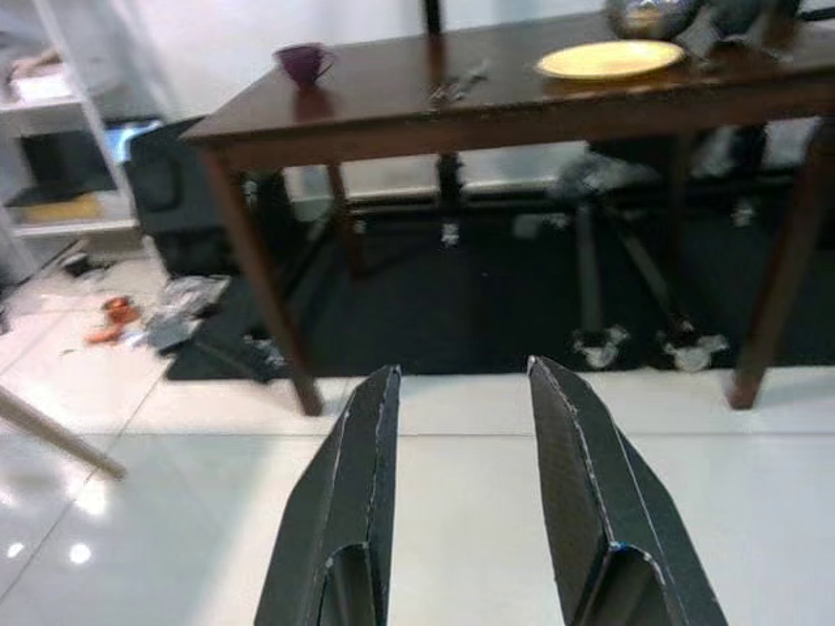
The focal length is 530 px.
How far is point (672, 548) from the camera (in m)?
0.065
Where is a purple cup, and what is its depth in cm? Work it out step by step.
Position in the image: (303, 61)
Opposite edges: (289, 74), (318, 45)
Size in pixels = √((318 - 289)² + (74 - 45)²) = 41 px
True size ≈ 7.5 cm
Depth = focal length × true size / size in pixels = 530 × 7.5 / 41 = 97.0 cm
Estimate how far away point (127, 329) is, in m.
1.505
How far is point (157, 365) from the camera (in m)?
1.366
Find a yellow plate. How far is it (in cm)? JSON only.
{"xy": [609, 59], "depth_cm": 80.3}
